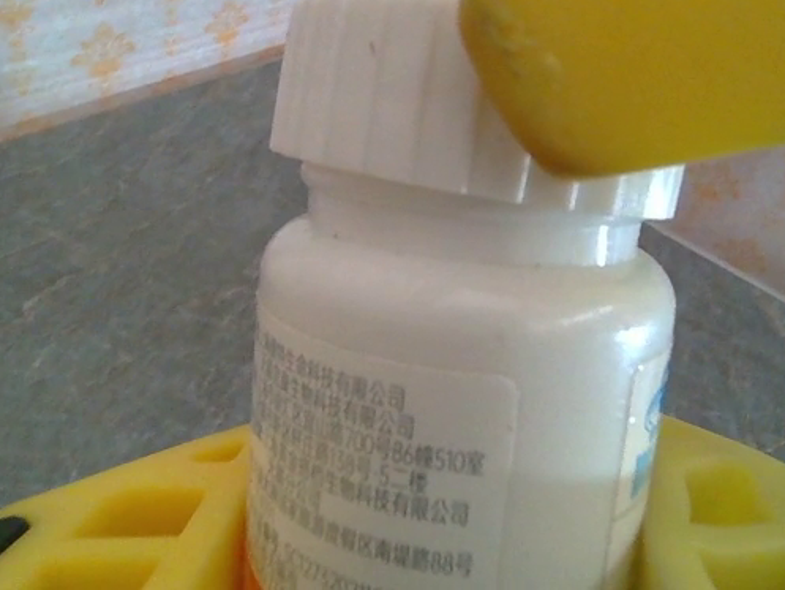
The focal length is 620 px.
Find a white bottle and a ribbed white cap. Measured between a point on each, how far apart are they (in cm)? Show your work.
White bottle: at (452, 306), depth: about 5.3 cm
Ribbed white cap: at (389, 100), depth: about 5.3 cm
Difference in the image plane: about 1.8 cm
Depth difference = 5.3 - 5.3 = 0.0 cm
Distance = sqrt(difference in the image plane^2 + depth difference^2) = sqrt(1.8^2 + 0.0^2) = 1.8 cm
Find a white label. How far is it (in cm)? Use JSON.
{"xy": [381, 440], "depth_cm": 5.4}
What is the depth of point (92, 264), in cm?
40.1
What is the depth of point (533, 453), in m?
0.054
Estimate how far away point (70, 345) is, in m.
0.353
